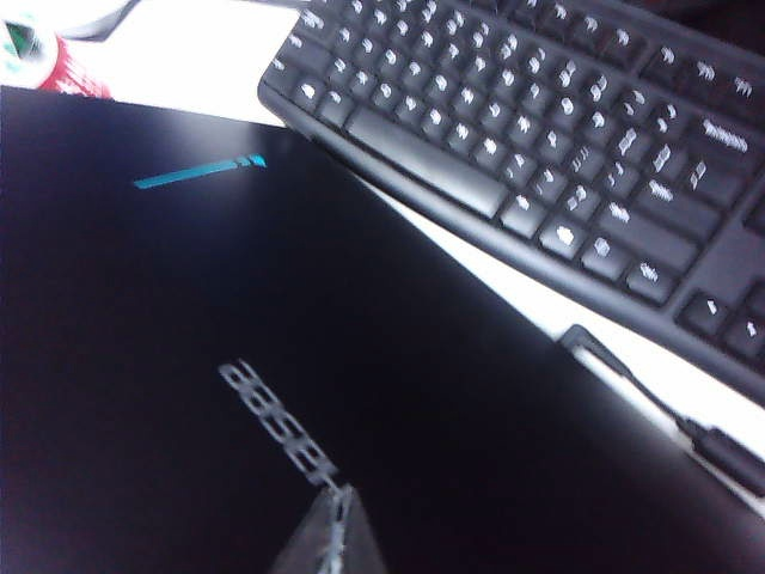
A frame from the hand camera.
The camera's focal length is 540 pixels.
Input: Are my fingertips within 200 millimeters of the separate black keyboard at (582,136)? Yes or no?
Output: No
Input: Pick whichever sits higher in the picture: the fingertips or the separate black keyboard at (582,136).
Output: The separate black keyboard at (582,136)
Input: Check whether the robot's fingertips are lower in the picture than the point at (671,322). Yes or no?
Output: Yes
